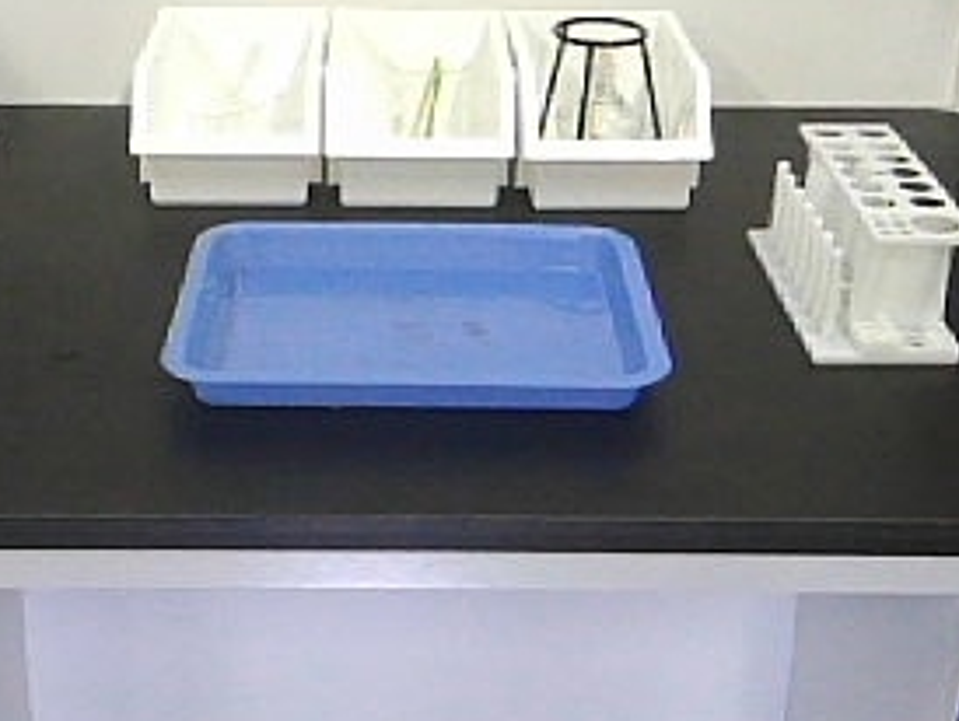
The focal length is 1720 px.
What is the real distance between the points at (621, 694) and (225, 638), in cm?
34.9
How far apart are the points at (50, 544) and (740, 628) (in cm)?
68.5
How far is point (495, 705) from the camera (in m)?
1.506
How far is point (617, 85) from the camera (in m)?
1.534
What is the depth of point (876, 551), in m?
1.017
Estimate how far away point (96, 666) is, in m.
1.488
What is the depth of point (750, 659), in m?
1.487
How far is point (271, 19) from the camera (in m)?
1.590
